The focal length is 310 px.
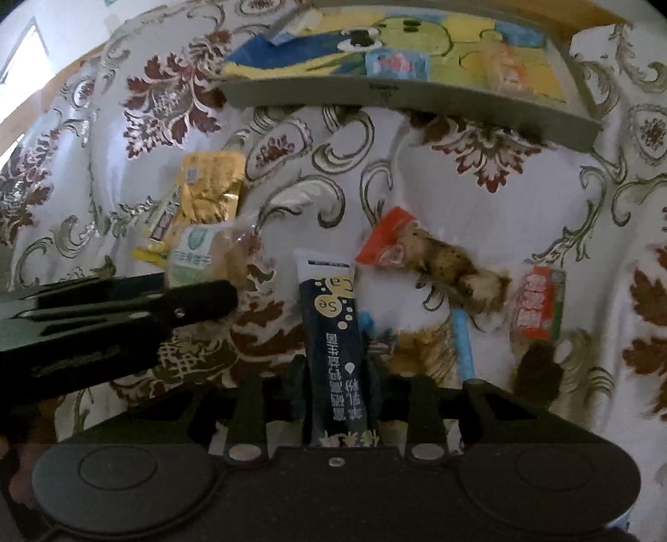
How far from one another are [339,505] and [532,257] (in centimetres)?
21.9

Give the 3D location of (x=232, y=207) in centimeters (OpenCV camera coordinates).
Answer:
(-8.5, -6.6, 23.9)

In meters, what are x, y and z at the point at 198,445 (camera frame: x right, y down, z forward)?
(-0.029, 0.033, 0.055)

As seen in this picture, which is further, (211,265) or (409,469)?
(211,265)

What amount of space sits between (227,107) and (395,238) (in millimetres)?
252

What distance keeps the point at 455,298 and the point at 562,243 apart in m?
0.102

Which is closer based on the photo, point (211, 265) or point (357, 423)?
point (357, 423)

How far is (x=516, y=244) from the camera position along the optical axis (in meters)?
0.199

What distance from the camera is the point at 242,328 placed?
0.211 meters

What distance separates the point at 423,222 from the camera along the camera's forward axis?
8.75 inches

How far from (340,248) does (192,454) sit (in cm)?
19.1

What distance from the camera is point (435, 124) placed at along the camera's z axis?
223 millimetres

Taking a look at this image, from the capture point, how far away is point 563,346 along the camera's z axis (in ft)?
0.488

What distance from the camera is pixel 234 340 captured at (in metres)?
0.204

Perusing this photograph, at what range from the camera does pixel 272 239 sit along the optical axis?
237mm

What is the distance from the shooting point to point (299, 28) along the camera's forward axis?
1.033 feet

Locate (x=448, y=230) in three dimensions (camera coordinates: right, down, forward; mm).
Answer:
(80, -42, 214)

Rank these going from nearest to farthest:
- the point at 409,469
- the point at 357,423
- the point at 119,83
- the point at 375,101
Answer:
the point at 409,469 < the point at 357,423 < the point at 375,101 < the point at 119,83

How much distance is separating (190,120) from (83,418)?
31.9 cm

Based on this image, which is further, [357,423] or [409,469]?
[357,423]

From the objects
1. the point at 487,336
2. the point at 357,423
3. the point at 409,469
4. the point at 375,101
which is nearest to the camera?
the point at 409,469

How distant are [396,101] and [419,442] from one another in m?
0.248

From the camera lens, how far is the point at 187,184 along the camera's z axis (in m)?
0.234
